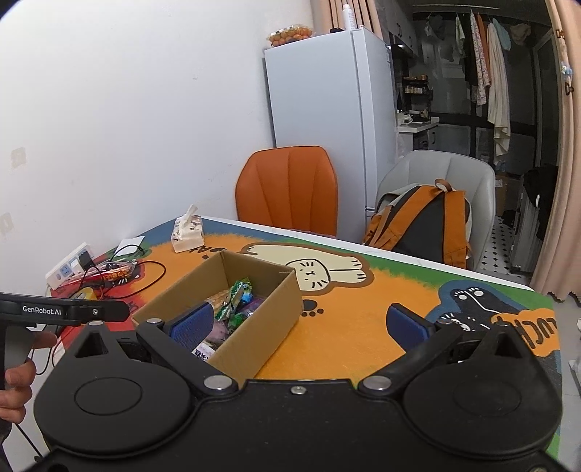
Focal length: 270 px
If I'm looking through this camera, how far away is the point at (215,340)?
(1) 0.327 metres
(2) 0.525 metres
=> (1)
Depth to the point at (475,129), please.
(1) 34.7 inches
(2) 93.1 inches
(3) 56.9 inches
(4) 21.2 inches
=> (2)
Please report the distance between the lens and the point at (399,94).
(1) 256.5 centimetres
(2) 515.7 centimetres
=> (1)
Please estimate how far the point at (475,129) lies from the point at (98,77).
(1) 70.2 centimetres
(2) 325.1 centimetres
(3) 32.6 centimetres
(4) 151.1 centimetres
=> (2)
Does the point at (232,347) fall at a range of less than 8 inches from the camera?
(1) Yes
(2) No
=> (2)
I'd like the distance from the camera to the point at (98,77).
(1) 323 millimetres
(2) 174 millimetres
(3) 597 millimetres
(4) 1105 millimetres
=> (3)
